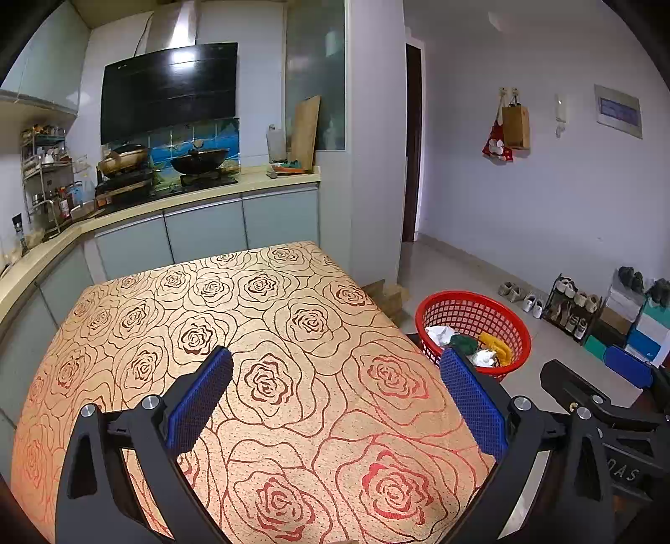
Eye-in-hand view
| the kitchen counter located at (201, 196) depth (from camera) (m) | 0.95 |
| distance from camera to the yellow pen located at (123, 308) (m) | not in frame |
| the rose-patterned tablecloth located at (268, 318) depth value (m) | 0.38 |
